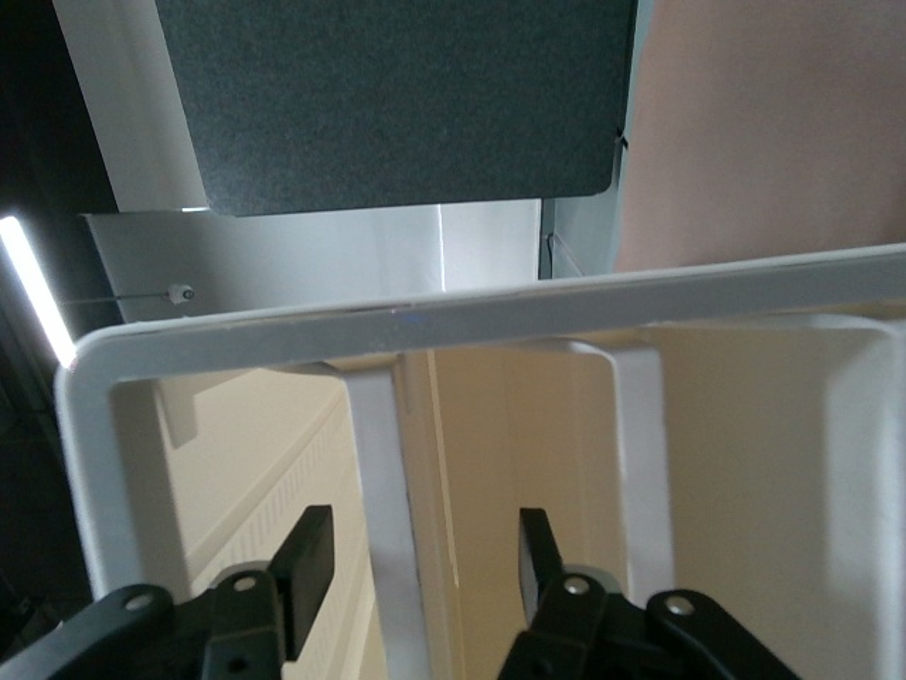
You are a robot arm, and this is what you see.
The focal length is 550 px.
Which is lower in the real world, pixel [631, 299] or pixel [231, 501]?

pixel [631, 299]

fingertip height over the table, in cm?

21.6

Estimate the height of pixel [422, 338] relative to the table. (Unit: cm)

21.1

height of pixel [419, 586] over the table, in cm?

21.7

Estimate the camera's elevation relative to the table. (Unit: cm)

21.0

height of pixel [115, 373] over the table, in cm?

28.2

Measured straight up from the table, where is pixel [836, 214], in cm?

0.0

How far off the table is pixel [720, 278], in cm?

13.9

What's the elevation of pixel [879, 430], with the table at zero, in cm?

9.4

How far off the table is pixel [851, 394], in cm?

9.6

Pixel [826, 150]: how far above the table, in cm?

0.0

